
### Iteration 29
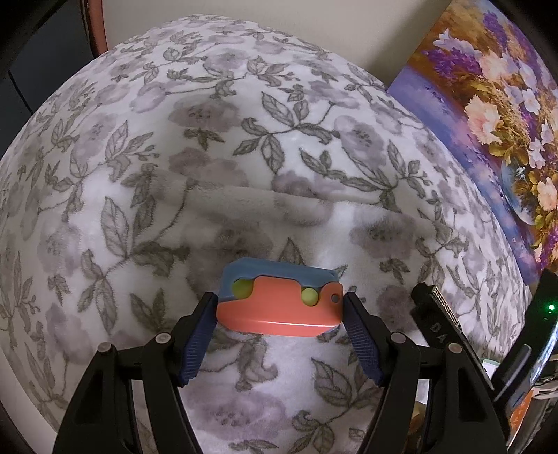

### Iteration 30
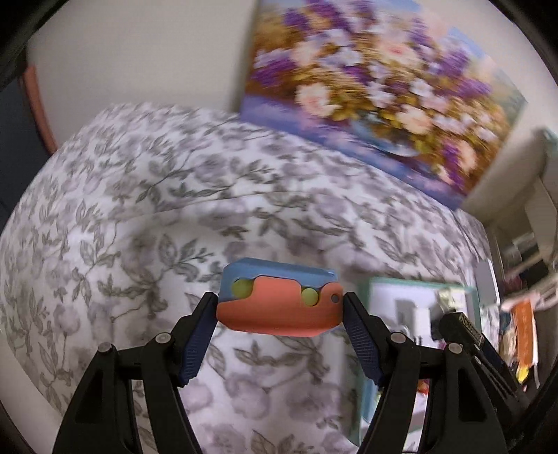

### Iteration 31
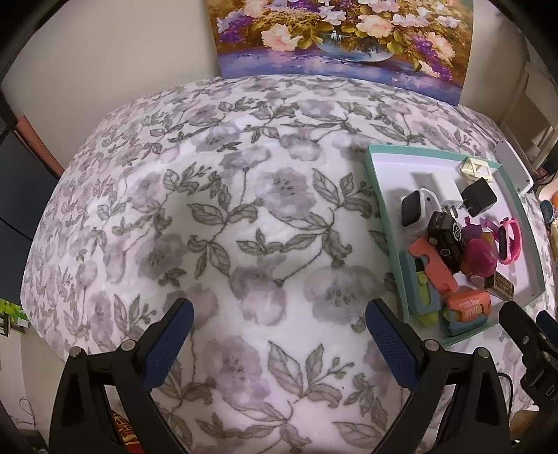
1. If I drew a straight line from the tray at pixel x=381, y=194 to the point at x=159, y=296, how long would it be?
25.6 centimeters
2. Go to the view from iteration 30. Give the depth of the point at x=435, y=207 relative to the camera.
40.5 centimeters
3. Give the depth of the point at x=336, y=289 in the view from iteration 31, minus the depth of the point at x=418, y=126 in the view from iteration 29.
-5.3 centimeters
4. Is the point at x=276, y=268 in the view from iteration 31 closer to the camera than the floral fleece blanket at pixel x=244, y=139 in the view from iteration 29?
No
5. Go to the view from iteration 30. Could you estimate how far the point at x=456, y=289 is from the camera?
28.8 centimeters
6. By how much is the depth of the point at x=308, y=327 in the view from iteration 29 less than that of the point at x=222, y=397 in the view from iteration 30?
8.0 centimeters
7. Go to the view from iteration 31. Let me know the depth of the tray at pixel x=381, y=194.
19.2 centimeters
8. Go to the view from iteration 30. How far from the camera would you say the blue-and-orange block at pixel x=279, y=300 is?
10.7 centimeters
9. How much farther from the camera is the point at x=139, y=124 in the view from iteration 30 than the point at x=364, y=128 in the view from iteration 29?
16.7 centimeters
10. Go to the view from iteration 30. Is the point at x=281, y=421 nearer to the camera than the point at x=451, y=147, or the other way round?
The point at x=281, y=421
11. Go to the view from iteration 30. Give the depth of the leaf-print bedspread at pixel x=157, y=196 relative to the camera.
29.3 centimeters
